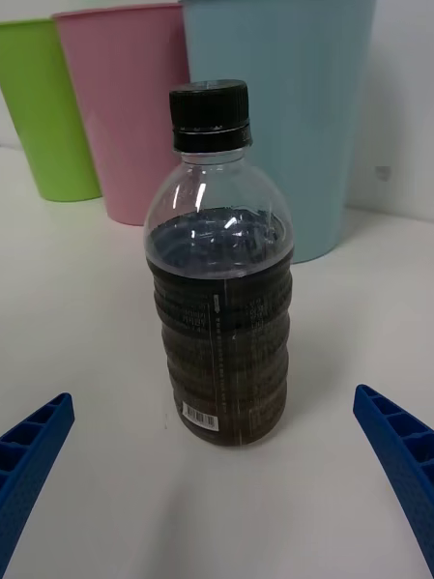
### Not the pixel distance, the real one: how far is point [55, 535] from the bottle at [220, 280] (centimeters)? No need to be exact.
16 cm

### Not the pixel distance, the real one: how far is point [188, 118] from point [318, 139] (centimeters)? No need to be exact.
21 cm

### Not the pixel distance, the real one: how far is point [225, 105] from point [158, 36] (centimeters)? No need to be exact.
30 cm

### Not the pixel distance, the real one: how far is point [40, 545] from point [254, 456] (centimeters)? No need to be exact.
12 cm

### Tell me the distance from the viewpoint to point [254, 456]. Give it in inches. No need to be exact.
8 in

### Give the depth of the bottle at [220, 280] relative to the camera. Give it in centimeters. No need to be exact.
15 cm

